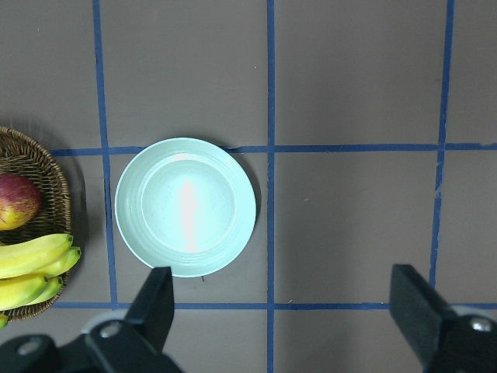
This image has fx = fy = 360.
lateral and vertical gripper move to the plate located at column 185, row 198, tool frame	left 4.7 inches / down 2.2 inches
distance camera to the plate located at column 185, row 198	20.6 inches
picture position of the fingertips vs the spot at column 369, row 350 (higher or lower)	higher
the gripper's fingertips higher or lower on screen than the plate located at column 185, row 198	lower
